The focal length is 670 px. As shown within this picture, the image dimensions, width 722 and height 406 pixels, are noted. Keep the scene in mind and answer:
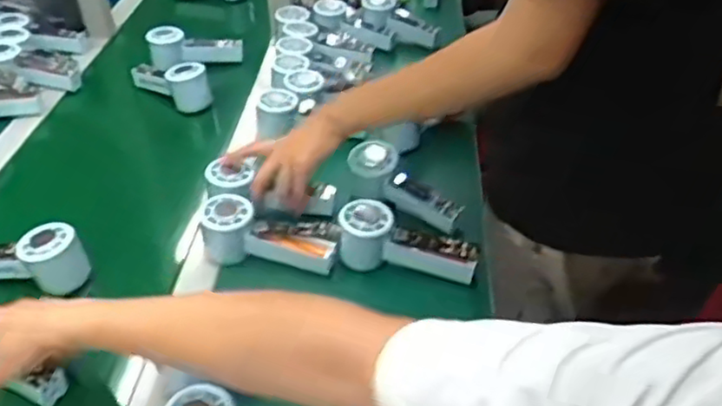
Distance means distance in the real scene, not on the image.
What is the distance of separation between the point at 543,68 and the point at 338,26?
1.986ft

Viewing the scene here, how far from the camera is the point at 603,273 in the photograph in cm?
86.9

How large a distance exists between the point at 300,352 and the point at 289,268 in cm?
30.1

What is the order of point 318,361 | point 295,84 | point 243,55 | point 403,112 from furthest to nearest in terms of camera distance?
point 243,55 > point 295,84 > point 403,112 > point 318,361

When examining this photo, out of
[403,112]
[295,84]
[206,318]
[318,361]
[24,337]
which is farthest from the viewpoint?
[295,84]

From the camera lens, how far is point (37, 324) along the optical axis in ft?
1.721

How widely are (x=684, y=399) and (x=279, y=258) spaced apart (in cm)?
50.9

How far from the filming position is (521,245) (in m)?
0.852

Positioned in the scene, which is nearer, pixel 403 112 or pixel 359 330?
pixel 359 330

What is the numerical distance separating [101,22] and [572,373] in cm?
117.3

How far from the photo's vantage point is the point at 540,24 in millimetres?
566

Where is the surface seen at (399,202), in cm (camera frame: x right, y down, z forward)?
(4.6, -0.1, 80.5)

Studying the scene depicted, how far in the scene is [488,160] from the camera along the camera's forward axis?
2.735ft

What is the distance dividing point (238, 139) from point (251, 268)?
0.441 m

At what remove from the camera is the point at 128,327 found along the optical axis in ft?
1.614

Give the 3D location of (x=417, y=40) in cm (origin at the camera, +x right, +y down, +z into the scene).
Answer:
(9.9, -28.4, 117.5)

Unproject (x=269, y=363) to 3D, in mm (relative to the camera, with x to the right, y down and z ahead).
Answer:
(-60, 105, 439)

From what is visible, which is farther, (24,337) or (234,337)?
(24,337)

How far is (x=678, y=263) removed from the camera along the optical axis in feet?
4.171

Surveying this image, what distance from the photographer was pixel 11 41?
3.676 feet

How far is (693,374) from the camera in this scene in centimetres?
28.0

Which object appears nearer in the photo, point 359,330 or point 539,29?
point 359,330

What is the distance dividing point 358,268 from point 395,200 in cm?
11.4
